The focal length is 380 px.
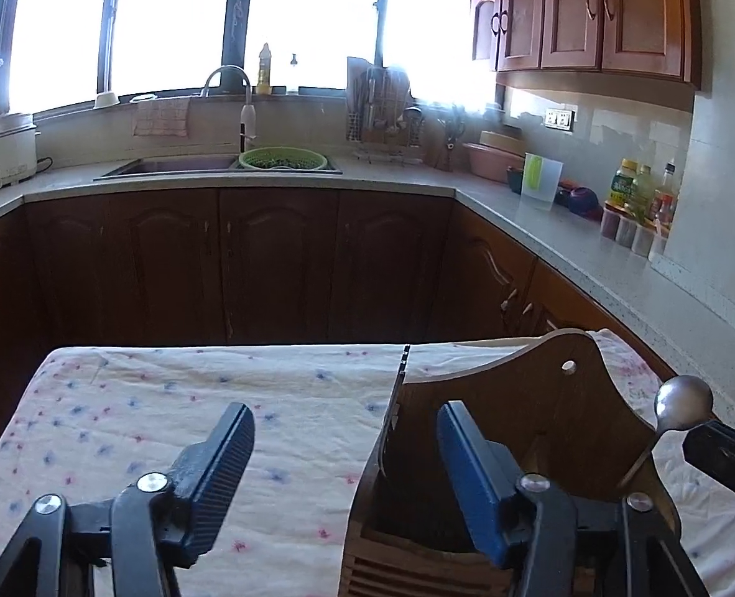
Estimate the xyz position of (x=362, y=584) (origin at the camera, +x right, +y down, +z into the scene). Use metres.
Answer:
(0.000, 0.136, 0.146)

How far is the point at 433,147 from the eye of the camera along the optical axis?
145.6cm

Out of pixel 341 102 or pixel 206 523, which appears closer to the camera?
pixel 206 523

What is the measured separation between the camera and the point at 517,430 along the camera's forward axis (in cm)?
15.8

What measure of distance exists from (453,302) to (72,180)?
4.400 feet

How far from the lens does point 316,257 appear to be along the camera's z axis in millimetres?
1172

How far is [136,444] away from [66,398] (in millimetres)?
110

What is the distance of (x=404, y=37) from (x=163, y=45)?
3.711 feet

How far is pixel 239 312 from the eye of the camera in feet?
3.967

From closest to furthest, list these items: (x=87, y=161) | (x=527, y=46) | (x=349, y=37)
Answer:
(x=527, y=46) → (x=87, y=161) → (x=349, y=37)

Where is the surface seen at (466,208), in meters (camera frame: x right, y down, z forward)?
(0.288, -0.263, 1.074)

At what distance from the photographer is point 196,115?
1.330 meters

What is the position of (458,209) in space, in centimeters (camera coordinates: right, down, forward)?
(27.6, -26.9, 111.8)

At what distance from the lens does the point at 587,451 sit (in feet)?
0.501

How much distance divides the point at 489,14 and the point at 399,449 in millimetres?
1733

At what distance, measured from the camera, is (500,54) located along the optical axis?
122.5 cm

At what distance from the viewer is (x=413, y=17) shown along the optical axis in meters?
1.474

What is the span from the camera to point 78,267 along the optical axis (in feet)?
3.292

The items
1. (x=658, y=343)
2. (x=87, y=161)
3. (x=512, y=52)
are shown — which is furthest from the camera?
(x=87, y=161)

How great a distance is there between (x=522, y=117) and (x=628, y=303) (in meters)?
1.429

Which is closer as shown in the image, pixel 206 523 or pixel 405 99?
pixel 206 523

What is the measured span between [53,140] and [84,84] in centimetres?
32.9

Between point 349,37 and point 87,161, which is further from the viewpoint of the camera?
point 349,37
